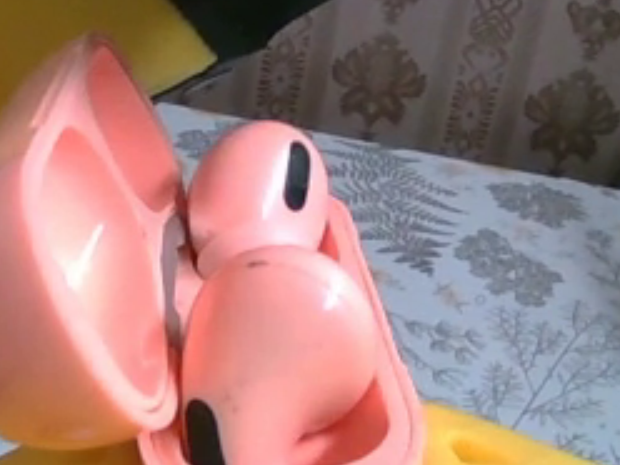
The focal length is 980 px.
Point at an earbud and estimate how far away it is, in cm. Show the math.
Pixel: (283, 336)
Edges: (183, 362), (376, 362)
Size in the image = 376 - 183 = 193 px
Actual size: about 1.4 cm
Distance = focal length * actual size / size in the image = 980 * 1.4 / 193 = 7.1 cm
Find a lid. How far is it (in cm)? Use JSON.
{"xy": [43, 276], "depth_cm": 5.9}
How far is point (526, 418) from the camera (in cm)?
41.9
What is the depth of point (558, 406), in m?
0.43
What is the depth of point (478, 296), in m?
0.50
